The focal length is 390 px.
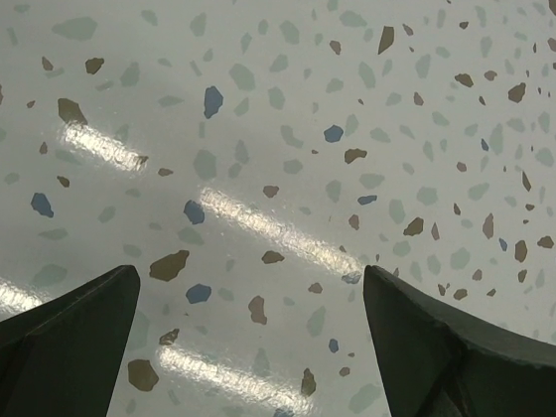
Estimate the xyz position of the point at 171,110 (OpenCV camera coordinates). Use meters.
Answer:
(-0.068, -0.062, 0.244)

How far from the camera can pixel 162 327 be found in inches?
9.20

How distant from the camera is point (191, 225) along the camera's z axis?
0.243 meters

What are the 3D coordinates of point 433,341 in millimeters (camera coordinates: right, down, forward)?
(35, 30, 88)

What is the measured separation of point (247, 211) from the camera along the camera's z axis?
256 millimetres

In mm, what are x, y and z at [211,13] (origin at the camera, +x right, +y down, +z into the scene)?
(-44, -130, 257)

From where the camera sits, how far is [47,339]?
0.282 ft

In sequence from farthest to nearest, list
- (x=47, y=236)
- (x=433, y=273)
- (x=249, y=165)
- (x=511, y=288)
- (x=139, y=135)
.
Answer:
(x=511, y=288)
(x=433, y=273)
(x=249, y=165)
(x=139, y=135)
(x=47, y=236)

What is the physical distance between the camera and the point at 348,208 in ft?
0.920

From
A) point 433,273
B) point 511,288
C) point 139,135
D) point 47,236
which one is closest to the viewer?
point 47,236

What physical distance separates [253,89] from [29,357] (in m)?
0.218

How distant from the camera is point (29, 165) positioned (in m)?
0.216

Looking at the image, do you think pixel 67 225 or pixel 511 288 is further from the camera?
pixel 511 288

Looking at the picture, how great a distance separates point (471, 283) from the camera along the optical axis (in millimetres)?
312

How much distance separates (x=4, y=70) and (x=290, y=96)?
173 mm

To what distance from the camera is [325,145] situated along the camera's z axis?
0.278 meters

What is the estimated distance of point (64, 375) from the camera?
0.305 ft

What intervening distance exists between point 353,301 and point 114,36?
23.6 centimetres

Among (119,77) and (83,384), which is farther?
(119,77)

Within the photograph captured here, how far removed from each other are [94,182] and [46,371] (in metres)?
0.161

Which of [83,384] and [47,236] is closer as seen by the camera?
[83,384]

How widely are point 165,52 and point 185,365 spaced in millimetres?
198

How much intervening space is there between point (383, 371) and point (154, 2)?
248 millimetres
